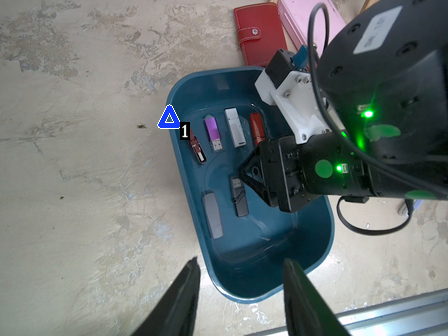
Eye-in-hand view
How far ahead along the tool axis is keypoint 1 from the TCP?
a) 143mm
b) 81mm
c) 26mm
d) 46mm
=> a
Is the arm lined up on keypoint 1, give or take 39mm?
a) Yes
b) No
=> b
